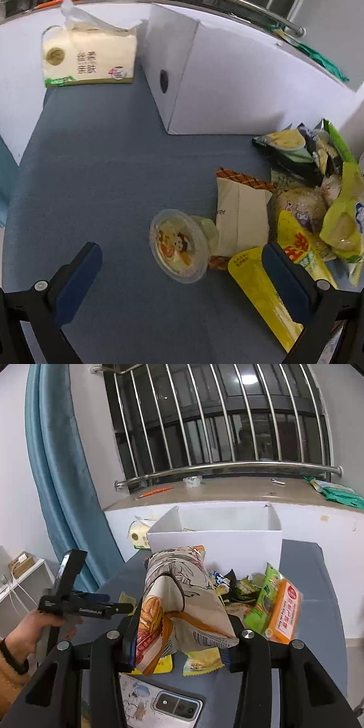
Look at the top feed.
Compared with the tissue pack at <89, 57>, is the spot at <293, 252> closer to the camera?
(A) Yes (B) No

A

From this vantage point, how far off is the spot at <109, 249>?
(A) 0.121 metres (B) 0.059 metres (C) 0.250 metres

A

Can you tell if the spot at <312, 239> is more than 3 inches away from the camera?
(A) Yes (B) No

A

